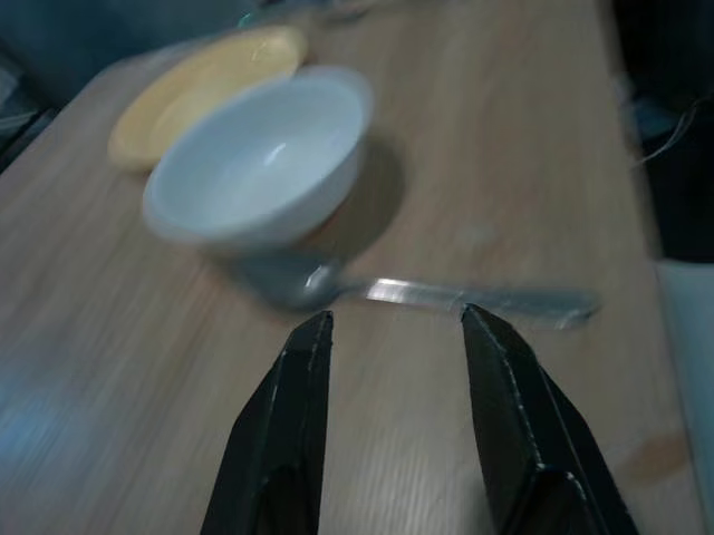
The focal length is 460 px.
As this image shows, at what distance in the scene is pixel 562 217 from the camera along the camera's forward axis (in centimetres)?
23.2

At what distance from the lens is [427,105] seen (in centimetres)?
32.4

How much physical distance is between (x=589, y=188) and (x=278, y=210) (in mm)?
163

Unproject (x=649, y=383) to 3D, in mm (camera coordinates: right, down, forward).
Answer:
(109, 44, 174)

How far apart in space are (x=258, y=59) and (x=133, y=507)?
1.292 feet

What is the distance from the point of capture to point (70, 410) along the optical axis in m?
0.28

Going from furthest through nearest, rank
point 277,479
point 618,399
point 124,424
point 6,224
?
point 6,224 > point 124,424 > point 618,399 > point 277,479

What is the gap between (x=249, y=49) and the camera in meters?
0.46

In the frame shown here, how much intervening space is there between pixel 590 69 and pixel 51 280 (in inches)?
16.89

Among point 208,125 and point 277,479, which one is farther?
point 208,125

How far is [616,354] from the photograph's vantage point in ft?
0.60

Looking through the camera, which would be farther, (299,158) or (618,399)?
(299,158)

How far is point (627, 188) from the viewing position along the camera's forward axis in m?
0.23

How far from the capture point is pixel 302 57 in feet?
1.38

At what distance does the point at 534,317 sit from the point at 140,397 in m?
0.22

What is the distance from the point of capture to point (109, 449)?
0.807ft

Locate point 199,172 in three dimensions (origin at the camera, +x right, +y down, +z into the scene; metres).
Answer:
(-0.112, -0.066, 0.311)

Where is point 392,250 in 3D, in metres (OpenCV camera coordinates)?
(0.016, -0.010, 0.257)

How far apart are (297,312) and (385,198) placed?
0.09m

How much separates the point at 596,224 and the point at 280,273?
0.17 m

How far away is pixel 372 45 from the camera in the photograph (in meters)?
0.41

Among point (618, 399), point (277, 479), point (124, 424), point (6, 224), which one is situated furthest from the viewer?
point (6, 224)
